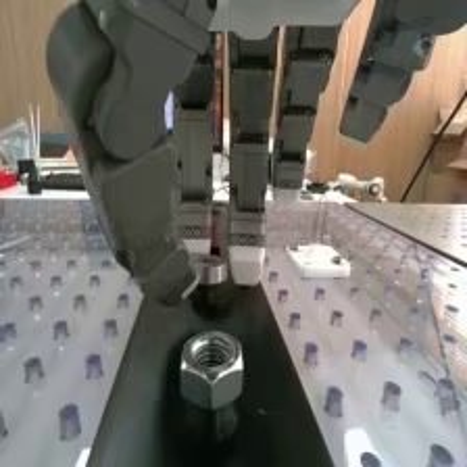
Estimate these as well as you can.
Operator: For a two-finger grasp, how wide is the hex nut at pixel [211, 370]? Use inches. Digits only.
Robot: 0.7
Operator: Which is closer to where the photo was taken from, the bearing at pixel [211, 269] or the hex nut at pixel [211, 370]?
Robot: hex nut
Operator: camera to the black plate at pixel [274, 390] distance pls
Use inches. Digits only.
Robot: 3.9
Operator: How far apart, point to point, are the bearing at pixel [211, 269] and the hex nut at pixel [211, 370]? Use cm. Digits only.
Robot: 6.6
